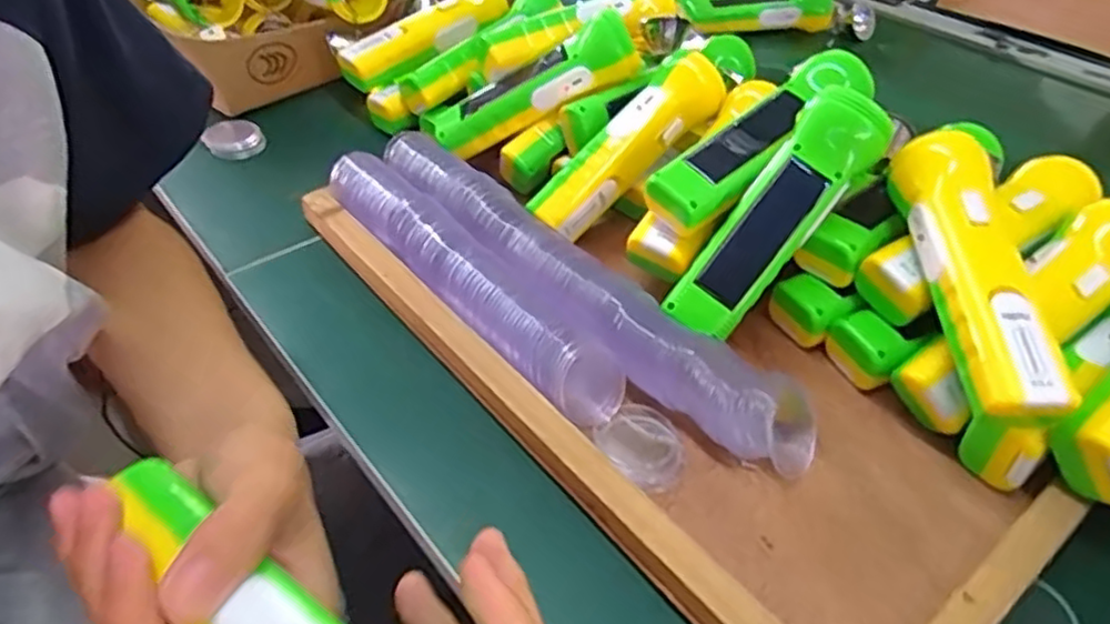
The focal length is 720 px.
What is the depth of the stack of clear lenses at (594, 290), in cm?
46.5
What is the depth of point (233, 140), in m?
0.617
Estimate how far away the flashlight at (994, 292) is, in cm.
37.9
